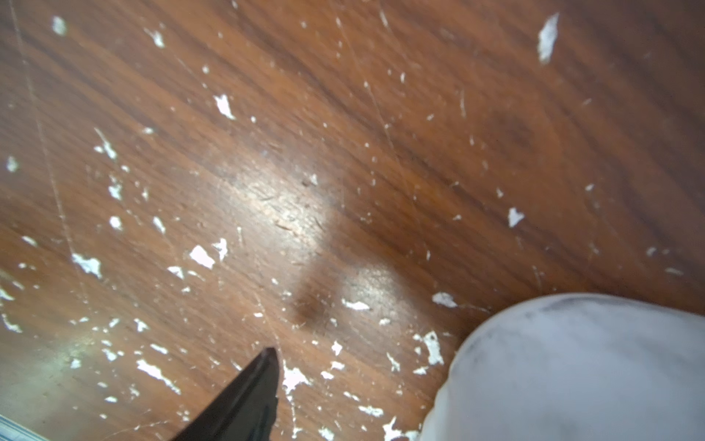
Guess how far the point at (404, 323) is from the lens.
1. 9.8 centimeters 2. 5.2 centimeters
1
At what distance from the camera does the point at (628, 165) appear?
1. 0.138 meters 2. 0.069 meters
2
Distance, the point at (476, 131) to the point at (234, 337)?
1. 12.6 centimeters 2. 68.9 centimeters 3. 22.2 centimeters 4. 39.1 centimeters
1
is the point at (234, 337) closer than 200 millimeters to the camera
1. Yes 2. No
1
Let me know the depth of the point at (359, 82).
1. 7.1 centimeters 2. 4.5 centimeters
1
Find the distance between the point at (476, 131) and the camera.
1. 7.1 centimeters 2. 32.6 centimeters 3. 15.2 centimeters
1
